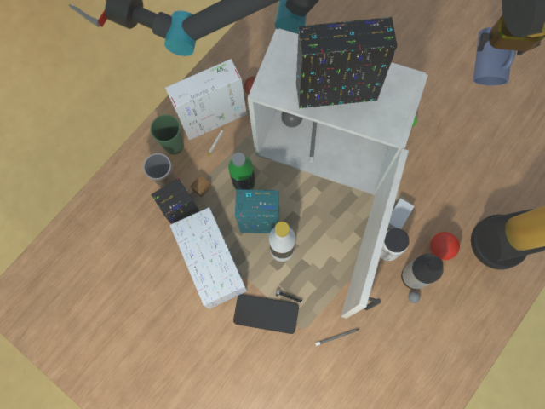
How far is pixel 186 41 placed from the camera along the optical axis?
1276 mm

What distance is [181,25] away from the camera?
1280 mm

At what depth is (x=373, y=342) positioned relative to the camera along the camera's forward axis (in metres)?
1.255

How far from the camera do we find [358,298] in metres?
1.004

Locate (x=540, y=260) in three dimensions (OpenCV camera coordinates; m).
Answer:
(0.664, 0.138, 1.301)

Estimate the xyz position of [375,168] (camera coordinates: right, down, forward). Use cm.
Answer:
(26.9, -9.4, 136.3)

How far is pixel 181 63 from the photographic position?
243.3cm

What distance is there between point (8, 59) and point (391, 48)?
2.168 m

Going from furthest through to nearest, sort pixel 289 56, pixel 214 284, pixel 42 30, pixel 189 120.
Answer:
pixel 42 30 > pixel 189 120 > pixel 214 284 > pixel 289 56

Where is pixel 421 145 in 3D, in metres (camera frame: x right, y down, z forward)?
(0.394, -0.157, 1.391)

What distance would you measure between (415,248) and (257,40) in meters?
0.721

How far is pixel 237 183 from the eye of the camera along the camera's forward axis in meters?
1.292

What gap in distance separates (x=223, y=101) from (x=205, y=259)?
0.392m

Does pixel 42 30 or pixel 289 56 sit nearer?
pixel 289 56

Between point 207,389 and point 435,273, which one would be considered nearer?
point 435,273

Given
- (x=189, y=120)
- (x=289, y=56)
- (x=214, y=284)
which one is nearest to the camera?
(x=289, y=56)

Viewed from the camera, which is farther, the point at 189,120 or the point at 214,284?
the point at 189,120

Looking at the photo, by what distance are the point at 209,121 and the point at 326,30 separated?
0.541 m

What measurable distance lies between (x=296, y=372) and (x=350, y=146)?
0.588 meters

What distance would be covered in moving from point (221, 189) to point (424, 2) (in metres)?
0.801

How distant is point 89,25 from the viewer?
2.499 m

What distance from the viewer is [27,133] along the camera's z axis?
7.712ft

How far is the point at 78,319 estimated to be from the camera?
128.3 cm
